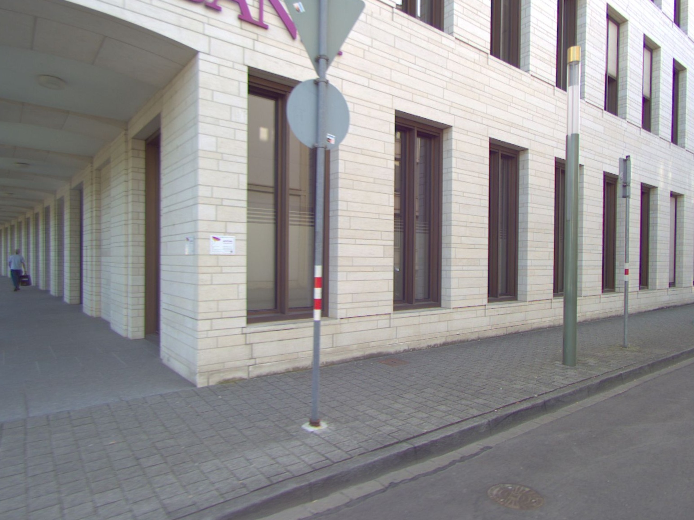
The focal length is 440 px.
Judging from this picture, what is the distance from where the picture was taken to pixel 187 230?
201 inches

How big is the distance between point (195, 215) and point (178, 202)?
593 mm

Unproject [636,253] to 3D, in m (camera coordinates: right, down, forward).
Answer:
(8.99, -0.20, 13.53)

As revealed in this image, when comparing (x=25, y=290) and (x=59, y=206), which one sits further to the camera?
(x=25, y=290)

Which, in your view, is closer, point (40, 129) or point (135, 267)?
point (135, 267)

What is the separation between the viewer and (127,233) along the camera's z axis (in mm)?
7782

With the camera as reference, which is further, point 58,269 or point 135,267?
point 58,269

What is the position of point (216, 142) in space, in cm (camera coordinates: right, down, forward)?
(-149, -129, 507)

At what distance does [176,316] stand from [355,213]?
2717 mm

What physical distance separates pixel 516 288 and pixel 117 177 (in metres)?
8.08

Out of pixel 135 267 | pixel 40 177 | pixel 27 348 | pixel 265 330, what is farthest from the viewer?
pixel 40 177

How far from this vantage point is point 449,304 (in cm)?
761

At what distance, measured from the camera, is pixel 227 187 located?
5161 mm

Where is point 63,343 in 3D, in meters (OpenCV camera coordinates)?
(-4.72, 1.33, 7.45)

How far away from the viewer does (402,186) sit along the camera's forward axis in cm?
743

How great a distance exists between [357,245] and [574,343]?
4.35 m

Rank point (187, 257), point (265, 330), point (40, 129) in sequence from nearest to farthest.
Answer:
point (187, 257) < point (265, 330) < point (40, 129)

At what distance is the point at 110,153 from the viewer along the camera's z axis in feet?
28.3

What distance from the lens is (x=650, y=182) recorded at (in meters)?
13.2

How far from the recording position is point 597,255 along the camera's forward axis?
11108 mm

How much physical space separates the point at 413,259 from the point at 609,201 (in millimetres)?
7630

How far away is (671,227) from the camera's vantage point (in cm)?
1494

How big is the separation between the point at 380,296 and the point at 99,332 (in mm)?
5580
